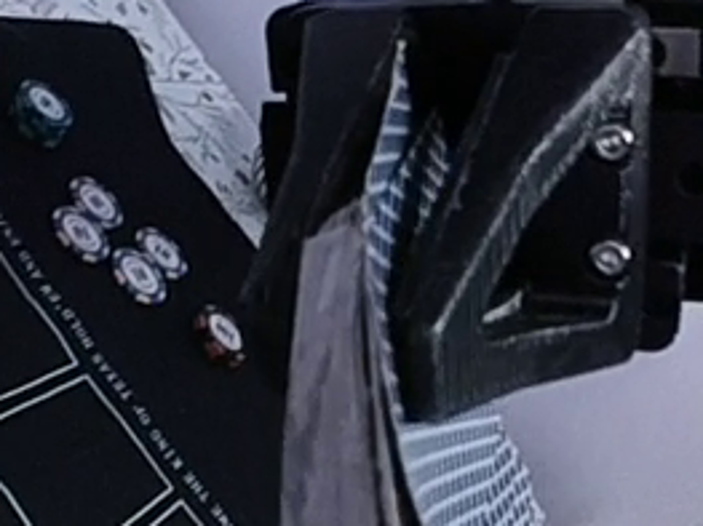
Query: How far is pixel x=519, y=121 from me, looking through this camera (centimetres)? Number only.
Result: 13.1
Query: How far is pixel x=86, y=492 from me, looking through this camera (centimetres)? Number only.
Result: 38.3
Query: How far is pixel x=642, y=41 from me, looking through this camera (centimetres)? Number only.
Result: 15.1
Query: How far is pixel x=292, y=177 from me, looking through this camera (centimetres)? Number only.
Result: 13.1
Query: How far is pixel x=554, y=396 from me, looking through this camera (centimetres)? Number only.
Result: 84.5
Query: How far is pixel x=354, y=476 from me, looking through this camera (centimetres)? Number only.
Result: 9.2
